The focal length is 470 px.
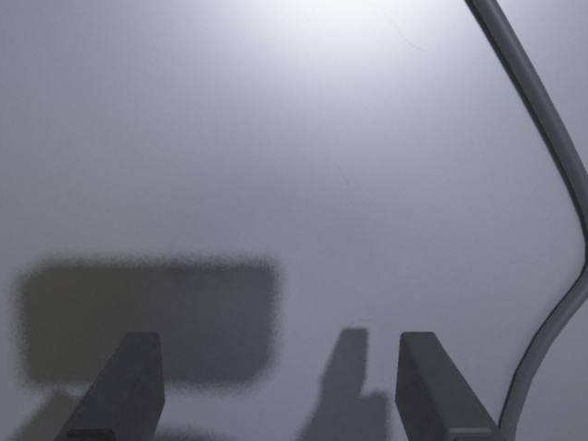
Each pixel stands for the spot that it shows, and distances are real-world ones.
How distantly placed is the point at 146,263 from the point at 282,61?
0.080 meters

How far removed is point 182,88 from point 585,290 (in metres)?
0.150

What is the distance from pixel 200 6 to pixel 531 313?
0.496 feet

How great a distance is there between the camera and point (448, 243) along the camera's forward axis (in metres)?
0.162

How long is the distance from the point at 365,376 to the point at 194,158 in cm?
10.0

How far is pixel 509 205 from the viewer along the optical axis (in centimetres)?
15.9

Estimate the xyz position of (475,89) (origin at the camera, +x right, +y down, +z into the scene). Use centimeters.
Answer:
(5.6, -4.1, 14.8)

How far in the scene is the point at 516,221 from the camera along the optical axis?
0.529 feet

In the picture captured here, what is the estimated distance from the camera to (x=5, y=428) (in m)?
0.174

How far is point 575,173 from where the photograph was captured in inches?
5.99

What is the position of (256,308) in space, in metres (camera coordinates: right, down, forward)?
(-0.013, 0.031, 0.165)

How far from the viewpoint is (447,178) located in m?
0.156

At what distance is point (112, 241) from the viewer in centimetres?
15.6

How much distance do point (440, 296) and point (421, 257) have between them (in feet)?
0.055

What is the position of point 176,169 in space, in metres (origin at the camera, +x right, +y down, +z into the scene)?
(-0.038, -0.016, 0.150)

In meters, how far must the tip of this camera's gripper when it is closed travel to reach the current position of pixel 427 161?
0.080

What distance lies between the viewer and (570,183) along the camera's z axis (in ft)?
0.519

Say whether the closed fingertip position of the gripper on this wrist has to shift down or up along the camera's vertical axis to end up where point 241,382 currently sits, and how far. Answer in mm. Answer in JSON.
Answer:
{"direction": "down", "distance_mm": 21}

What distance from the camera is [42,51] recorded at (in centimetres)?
13.8

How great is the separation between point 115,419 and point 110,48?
0.343 ft
